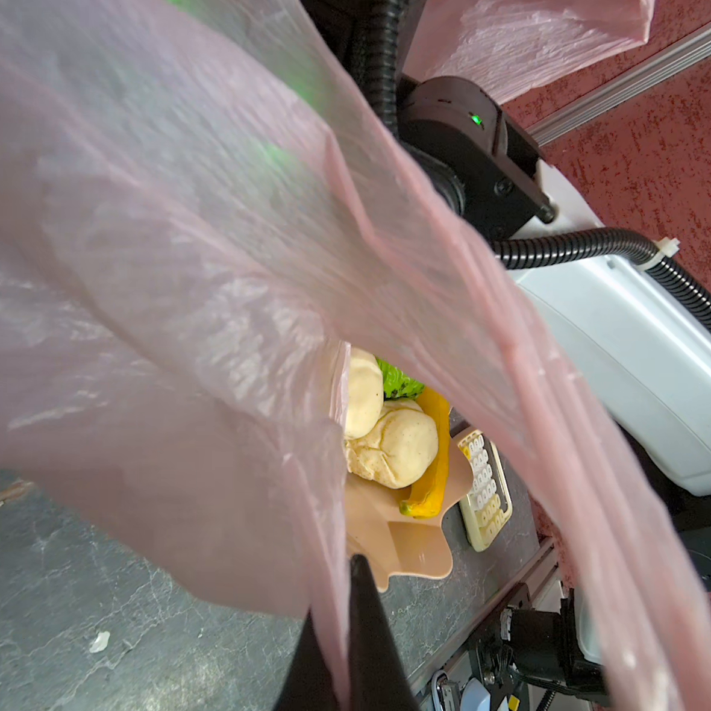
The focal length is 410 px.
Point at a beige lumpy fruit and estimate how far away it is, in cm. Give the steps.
Location: (392, 453)
Opposite edges: (366, 478), (425, 414)
Apparent size = √((425 − 366)² + (478 − 414)²) = 87 px
True size ≈ 6.6 cm
Depth = focal length × true size / apparent size = 410 × 6.6 / 87 = 31.1 cm
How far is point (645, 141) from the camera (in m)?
0.743
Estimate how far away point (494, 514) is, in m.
0.526
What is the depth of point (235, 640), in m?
0.239
